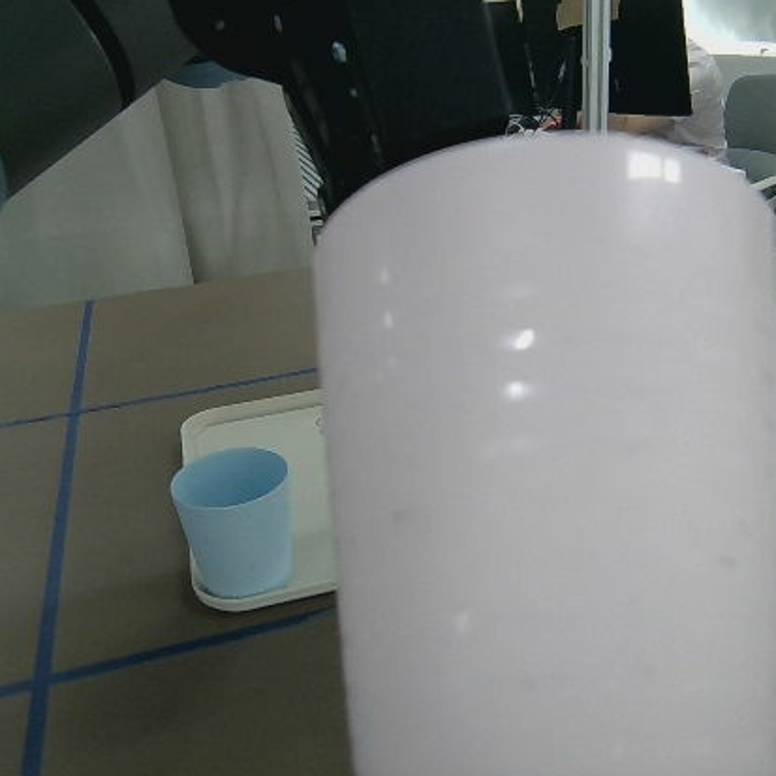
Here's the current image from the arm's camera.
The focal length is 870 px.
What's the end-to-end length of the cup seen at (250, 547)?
About 9.7 cm.
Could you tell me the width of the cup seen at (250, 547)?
About 6.7 cm.
